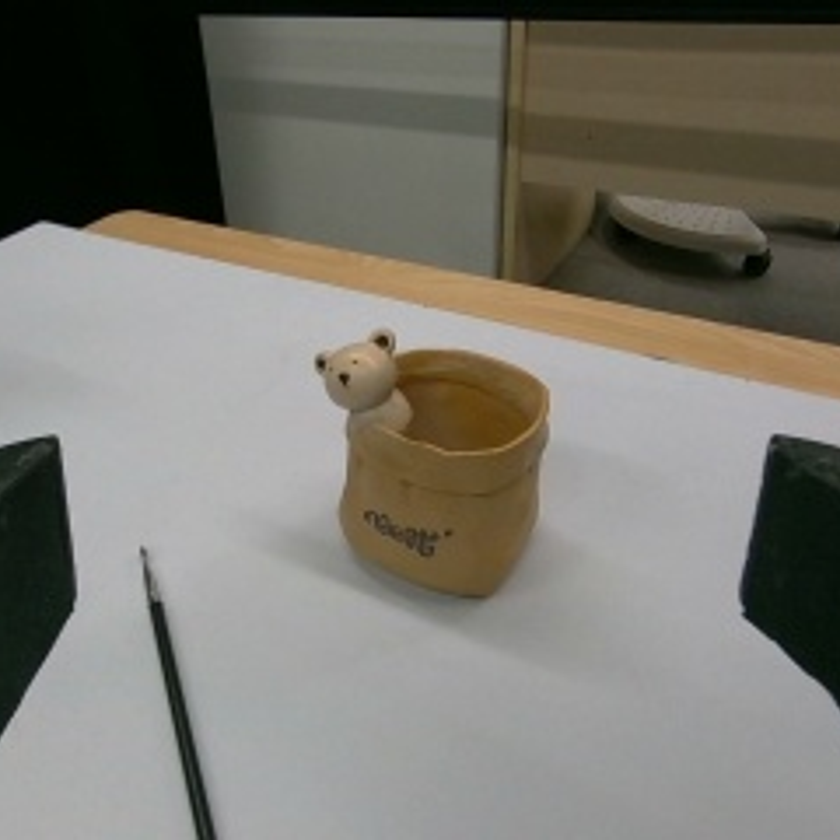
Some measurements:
Can you estimate how wide the small tan pouch-shaped pot actually is?
=> It measures about 7.4cm.
At what distance from the camera does the small tan pouch-shaped pot appear?
=> About 28.1cm.
